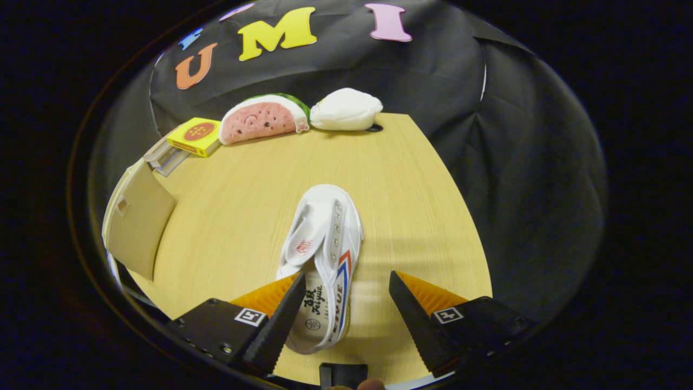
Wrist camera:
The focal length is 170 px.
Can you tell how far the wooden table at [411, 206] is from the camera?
Roughly 26 cm from the viewpoint.
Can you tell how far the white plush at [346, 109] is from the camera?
Roughly 37 cm from the viewpoint.
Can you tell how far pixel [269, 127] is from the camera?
Roughly 41 cm from the viewpoint.
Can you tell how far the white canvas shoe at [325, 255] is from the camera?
Roughly 14 cm from the viewpoint.
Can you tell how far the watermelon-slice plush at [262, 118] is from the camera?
Roughly 39 cm from the viewpoint.
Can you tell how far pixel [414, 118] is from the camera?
Roughly 68 cm from the viewpoint.
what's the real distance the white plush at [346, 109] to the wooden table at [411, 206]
I get 30 cm.
